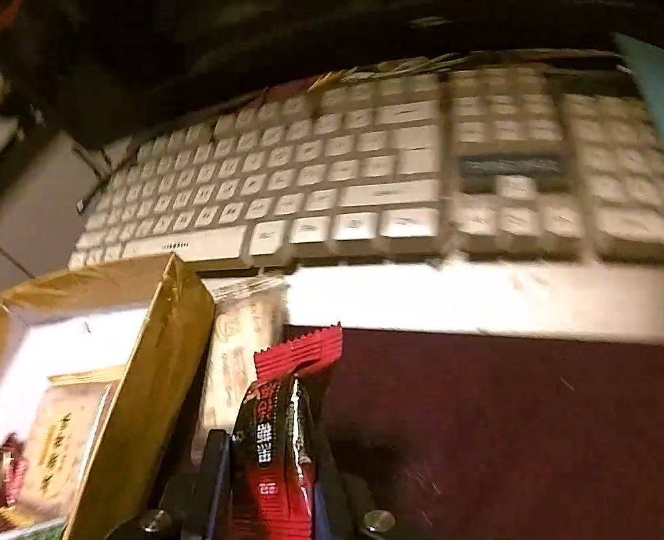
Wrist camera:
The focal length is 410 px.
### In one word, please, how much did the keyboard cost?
Unknown

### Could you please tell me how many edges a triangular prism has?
A triangular prism has nine edges.

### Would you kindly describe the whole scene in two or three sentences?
A light-coloured keyboard stretches across the back of a desk, with some cables behind it. In front of it lies a dark reddish surface, and an open cardboard box holding wrapped items stands on the left. The gripper reaches in from the bottom edge, where a red and black packet can be seen.

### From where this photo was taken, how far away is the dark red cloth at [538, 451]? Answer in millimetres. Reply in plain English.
124 millimetres from the camera.

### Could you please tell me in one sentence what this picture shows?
It shows a gripper at a desk with a small wrapped snack in front of it, next to an open box and a computer keyboard.

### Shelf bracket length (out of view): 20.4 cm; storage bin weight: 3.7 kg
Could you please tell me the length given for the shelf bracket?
The shelf bracket's given length is 20.4 cm.

